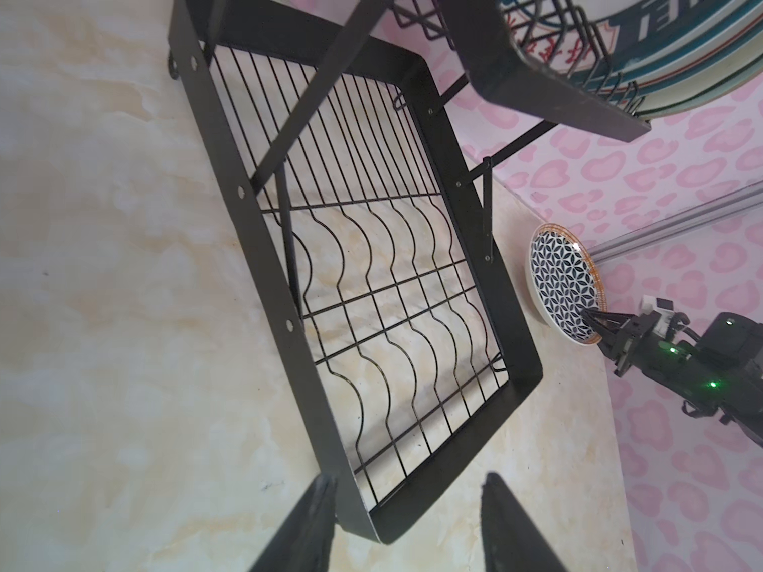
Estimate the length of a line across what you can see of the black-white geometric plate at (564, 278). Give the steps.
True span ~ 21.0 cm
Edges: (540, 226), (589, 344)
Span in pixels = sqrt((589 - 540)**2 + (344 - 226)**2) = 128 px
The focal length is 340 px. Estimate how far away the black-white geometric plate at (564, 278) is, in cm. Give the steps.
Distance = focal length * true span / span in pixels = 340 * 21.0 / 128 = 55.8 cm
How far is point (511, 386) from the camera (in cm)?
43.6
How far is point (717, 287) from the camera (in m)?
0.658
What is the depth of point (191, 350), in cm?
24.3
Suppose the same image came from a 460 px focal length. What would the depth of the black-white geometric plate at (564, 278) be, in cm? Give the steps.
Distance = focal length * true span / span in pixels = 460 * 21.0 / 128 = 75.5 cm
